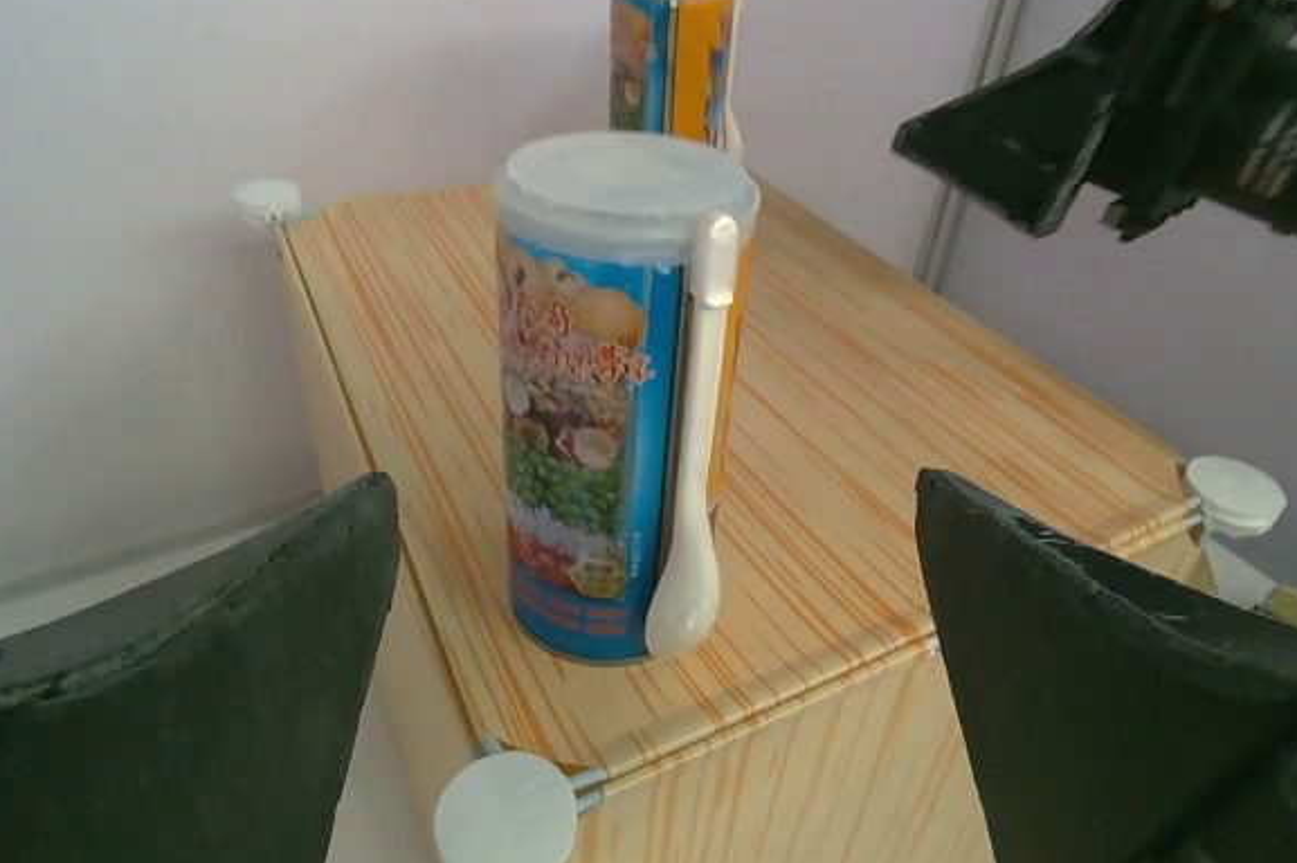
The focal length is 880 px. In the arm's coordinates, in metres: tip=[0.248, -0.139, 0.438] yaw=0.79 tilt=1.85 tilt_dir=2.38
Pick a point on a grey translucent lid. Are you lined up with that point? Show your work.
Grey translucent lid: at (623, 196)
Going straight down, the gripper lands at: (619, 852)
Error right in the image ≈ -0.009 m
Error up in the image ≈ 0.073 m
Image right, in the arm's axes = (cos(yaw), sin(yaw)) = (cos(0.79), sin(0.79)) = (0.704, 0.710)
Image up, in the arm's axes = (-sin(yaw), cos(yaw)) = (-0.710, 0.704)
Move = error right · image right + error up · image up = -0.009 · (0.704, 0.710) + 0.073 · (-0.710, 0.704) = (-0.058, 0.045) m
Goal = tip + move = (0.248, -0.139) + (-0.058, 0.045) = (0.190, -0.094) m
Length of the move = √((-0.058)² + 0.045²) = 0.073 m
Lined up (within 0.02 m)? 0.073 ≥ 0.02, so no
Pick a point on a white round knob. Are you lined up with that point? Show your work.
White round knob: at (509, 807)
Going straight down, the gripper lands at: (619, 852)
Error right in the image ≈ -0.028 m
Error up in the image ≈ 0.009 m
Image right, in the arm's axes = (cos(yaw), sin(yaw)) = (cos(0.79), sin(0.79)) = (0.704, 0.710)
Image up, in the arm's axes = (-sin(yaw), cos(yaw)) = (-0.710, 0.704)
Move = error right · image right + error up · image up = -0.028 · (0.704, 0.710) + 0.009 · (-0.710, 0.704) = (-0.026, -0.014) m
Goal = tip + move = (0.248, -0.139) + (-0.026, -0.014) = (0.222, -0.153) m
Length of the move = √((-0.026)² + (-0.014)²) = 0.030 m
Lined up (within 0.02 m)? 0.030 ≥ 0.02, so no
